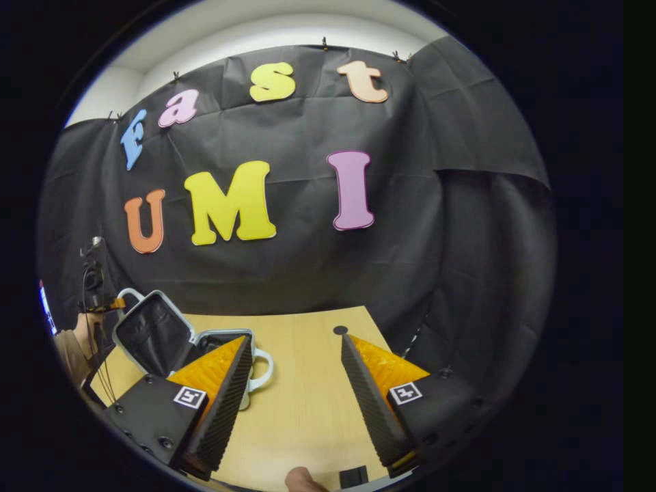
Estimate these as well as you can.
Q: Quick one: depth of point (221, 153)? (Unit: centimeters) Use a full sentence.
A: In camera coordinates, point (221, 153) has a depth of 75.9 cm.
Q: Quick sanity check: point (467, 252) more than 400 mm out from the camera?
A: yes
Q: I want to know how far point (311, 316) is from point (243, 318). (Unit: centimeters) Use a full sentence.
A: The actual distance between point (311, 316) and point (243, 318) is close to 31.1 cm.
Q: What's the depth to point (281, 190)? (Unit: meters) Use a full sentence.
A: Point (281, 190) appears at a camera distance of 0.817 m.
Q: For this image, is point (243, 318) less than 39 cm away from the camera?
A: no
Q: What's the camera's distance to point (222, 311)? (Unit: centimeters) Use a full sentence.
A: The z-distance from the camera to point (222, 311) is 91.4 cm.
